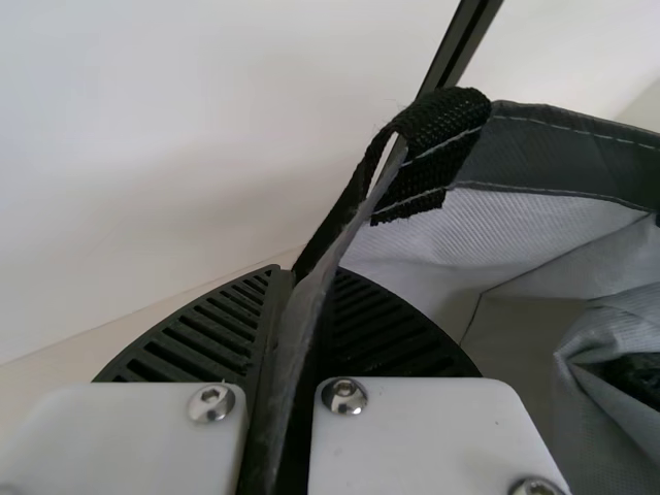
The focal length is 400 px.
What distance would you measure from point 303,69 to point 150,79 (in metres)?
0.080

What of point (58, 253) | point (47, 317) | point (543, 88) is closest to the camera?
point (58, 253)

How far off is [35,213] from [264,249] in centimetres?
20.6

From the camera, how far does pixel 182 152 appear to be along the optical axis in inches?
8.87

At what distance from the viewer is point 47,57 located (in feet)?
0.489

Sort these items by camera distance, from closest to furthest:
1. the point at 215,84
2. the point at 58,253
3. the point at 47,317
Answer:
the point at 215,84 → the point at 58,253 → the point at 47,317

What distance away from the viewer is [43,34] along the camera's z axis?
0.142 m

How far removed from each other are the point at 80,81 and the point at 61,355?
0.864 ft

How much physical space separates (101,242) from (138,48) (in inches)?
5.58

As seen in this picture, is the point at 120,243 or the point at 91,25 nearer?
the point at 91,25

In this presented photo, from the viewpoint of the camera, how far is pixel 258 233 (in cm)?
35.7

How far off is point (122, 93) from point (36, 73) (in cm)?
3.2

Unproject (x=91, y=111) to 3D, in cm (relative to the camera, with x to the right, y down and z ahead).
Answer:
(-10.6, -5.7, 17.7)

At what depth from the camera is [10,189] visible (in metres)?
0.189

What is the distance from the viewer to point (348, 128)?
0.947ft

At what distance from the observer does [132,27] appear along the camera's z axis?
0.509ft

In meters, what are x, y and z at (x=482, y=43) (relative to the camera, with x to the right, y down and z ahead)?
(0.107, -0.138, 0.279)

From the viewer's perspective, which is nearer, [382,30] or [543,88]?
[382,30]

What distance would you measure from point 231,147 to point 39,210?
0.107 m

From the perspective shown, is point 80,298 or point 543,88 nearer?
point 80,298

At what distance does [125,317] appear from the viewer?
358mm

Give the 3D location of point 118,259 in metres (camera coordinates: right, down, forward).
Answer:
(-0.150, 0.013, 0.283)

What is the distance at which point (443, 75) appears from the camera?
0.291m
